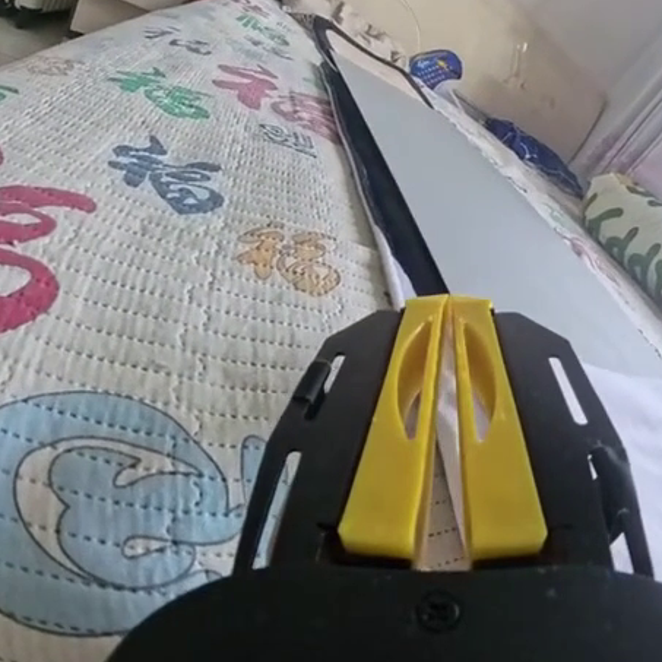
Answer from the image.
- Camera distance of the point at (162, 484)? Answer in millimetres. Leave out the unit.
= 171
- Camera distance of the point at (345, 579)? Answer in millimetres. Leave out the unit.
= 56
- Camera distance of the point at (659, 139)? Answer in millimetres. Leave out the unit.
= 1778
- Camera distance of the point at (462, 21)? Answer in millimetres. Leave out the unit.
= 1995
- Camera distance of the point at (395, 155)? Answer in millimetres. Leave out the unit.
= 639
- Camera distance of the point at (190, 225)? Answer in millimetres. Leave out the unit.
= 301
